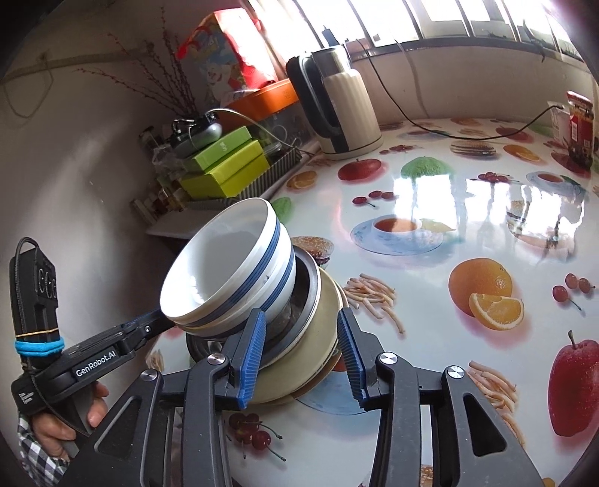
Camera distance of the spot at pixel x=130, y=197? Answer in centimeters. about 79 centimeters
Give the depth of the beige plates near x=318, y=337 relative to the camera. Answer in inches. about 6 inches
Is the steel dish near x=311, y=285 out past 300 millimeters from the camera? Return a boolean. false
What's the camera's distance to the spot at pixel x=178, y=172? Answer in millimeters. about 714 millimeters
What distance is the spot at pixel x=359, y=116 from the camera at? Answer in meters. about 0.38 meters
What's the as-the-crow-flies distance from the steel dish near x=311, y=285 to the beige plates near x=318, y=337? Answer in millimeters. about 40 millimeters
